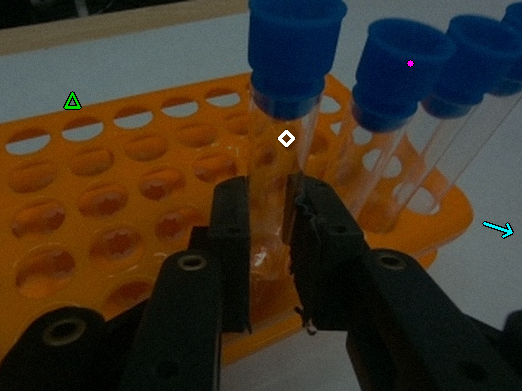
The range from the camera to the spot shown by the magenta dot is 68 mm.
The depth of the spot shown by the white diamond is 68 mm.
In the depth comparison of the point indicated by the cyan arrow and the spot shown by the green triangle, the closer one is the point indicated by the cyan arrow.
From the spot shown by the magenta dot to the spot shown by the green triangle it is 240 mm.
